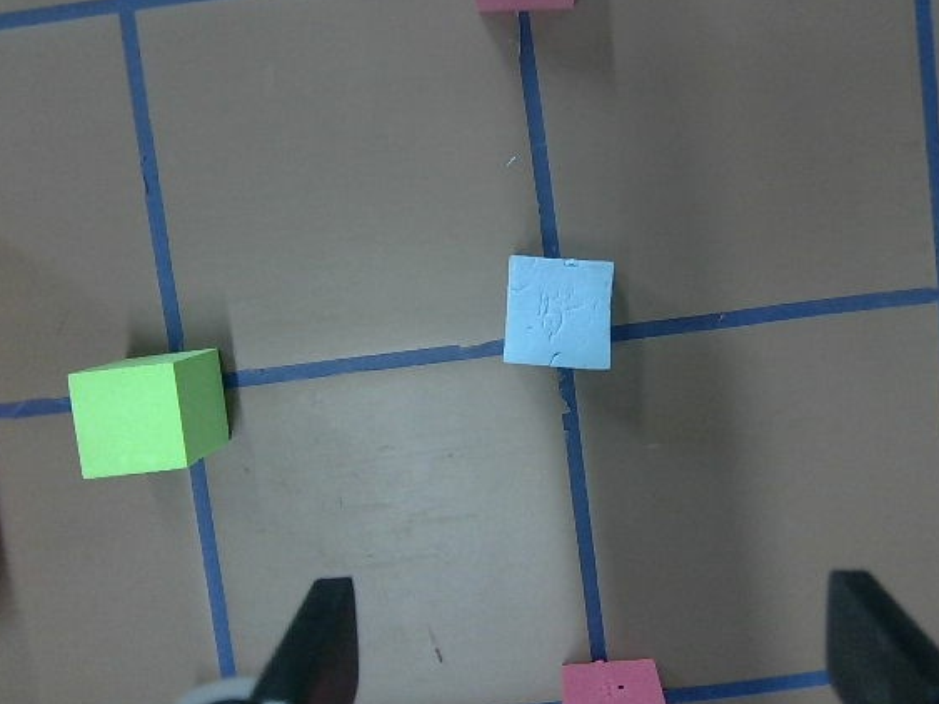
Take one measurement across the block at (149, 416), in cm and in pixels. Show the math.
Physical size ≈ 6.5 cm
Opposite edges: (142, 357), (157, 471)
Size in pixels = √((157 − 142)² + (471 − 357)²) = 115 px
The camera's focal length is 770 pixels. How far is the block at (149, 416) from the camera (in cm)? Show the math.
Depth = focal length × physical size ÷ size in pixels = 770 × 6.5 ÷ 115 = 43.5 cm
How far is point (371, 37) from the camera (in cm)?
47.4
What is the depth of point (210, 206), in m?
0.483
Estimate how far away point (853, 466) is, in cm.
48.8
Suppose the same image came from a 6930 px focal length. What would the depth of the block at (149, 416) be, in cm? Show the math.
Depth = focal length × physical size ÷ size in pixels = 6930 × 6.5 ÷ 115 = 391.7 cm
